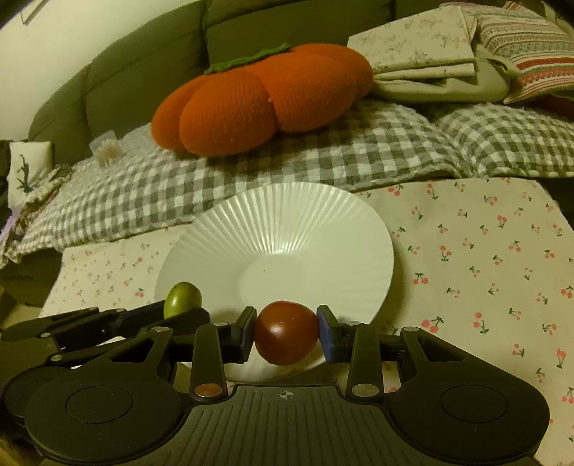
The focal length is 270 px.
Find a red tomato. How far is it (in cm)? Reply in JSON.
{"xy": [286, 327], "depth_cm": 12.2}
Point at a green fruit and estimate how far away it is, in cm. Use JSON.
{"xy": [184, 296], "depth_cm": 17.9}
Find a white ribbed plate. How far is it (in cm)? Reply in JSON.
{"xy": [311, 245], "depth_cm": 25.8}
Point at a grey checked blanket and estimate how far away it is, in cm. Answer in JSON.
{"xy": [381, 144], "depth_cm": 30.6}
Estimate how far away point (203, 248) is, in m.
0.269
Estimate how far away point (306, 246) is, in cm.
26.0
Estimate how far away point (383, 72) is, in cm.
39.1
